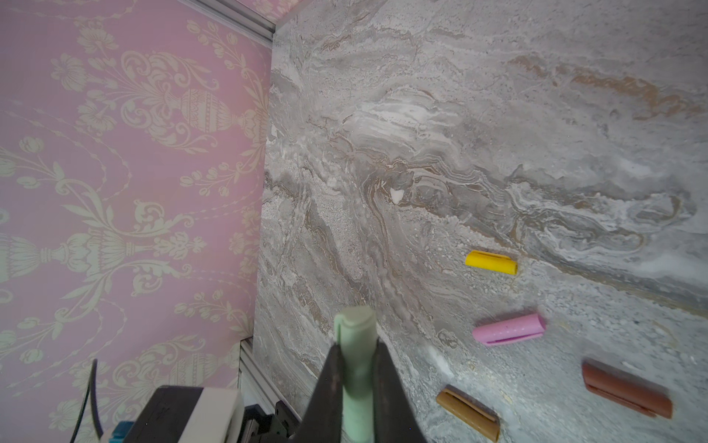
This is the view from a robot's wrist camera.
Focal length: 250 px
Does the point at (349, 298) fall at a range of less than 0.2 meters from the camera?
no

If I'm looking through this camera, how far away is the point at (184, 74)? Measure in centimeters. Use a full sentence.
The camera is separated from the point at (184, 74) by 50.5 centimeters.

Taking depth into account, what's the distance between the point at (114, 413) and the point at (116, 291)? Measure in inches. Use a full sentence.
The direct distance between the point at (114, 413) and the point at (116, 291) works out to 9.2 inches.

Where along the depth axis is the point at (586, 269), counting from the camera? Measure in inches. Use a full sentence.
Measured from the camera, the point at (586, 269) is 7.3 inches away.

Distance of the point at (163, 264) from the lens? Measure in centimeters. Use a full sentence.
The camera is separated from the point at (163, 264) by 51.9 centimeters.

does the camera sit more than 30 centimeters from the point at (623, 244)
no

